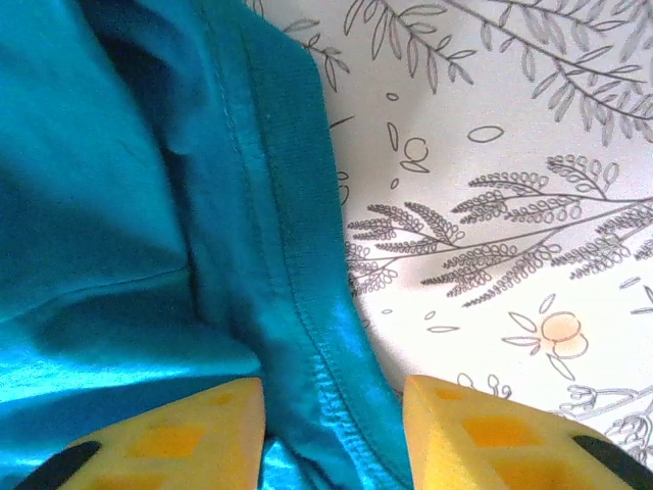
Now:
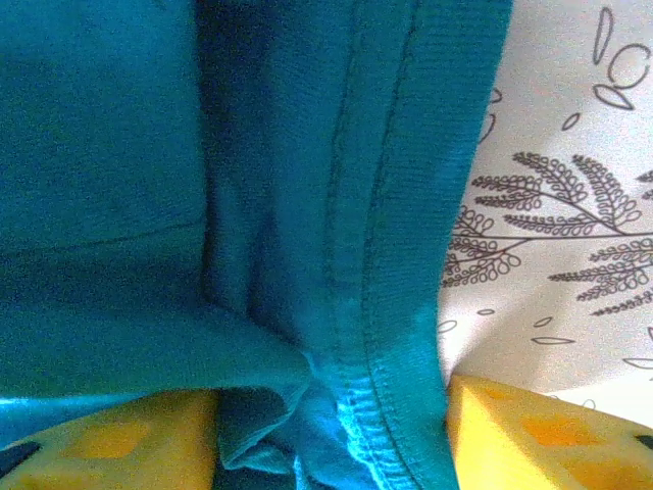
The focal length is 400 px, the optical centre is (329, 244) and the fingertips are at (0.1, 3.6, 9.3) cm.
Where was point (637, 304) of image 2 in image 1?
[491, 296]
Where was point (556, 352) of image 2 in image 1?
[449, 338]
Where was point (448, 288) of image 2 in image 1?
[355, 297]
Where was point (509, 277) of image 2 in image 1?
[393, 285]
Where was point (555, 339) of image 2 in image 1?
[444, 327]
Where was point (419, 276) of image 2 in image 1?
[330, 283]
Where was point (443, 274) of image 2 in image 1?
[349, 287]
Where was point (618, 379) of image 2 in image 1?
[506, 356]
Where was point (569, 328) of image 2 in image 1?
[451, 318]
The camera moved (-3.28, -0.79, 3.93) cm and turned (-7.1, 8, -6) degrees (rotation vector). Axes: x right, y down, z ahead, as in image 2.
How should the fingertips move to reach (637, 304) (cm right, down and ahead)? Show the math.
In image 1: (491, 296)
Lens distortion: small
Corrected for the turn = (491, 296) rotated by (7.1, -8, 6) degrees = (424, 258)
Shift in x = 424 - 637 = -213 px
Pixels from centre = 424 - 329 = 95 px
Depth = (focal length × move right - pixels from centre × move ahead) / shift = (400 × (-3.28) - 95 × 3.93) / (-213) = (-1312 - 373.35) / (-213) = -1685.35 / (-213) = 7.9 cm
Right of the camera = (x - centre x) × depth / focal length = (637 - 329) × 7.9 / 400 = 6.1 cm
Down from the camera = (y - centre y) × depth / focal length = (304 - 244) × 7.9 / 400 = 1.2 cm
From the fingertips = (right, down, depth) - fingertips = (6.1, 1.2, 7.9) - (0.1, 3.6, 9.3) = (6.0, -2.4, -1.4) cm
If I closed now, would that point be between the fingertips? no
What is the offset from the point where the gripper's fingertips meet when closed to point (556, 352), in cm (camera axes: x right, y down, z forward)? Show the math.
In image 1: (449, 338)
Lens distortion: small
Corrected for the turn = (449, 338) rotated by (7.1, -8, 6) degrees = (381, 293)
Shift in x = 381 - 556 = -175 px
Pixels from centre = 381 - 329 = 52 px
Depth = (focal length × move right - pixels from centre × move ahead) / shift = (400 × (-3.28) - 52 × 3.93) / (-175) = (-1312 - 204.36) / (-175) = -1516.36 / (-175) = 8.7 cm
Right of the camera = (x - centre x) × depth / focal length = (556 - 329) × 8.7 / 400 = 4.9 cm
Down from the camera = (y - centre y) × depth / focal length = (352 - 244) × 8.7 / 400 = 2.3 cm
From the fingertips = (right, down, depth) - fingertips = (4.9, 2.3, 8.7) - (0.1, 3.6, 9.3) = (4.8, -1.3, -0.6) cm
If I closed now, would that point be between the fingertips? maybe
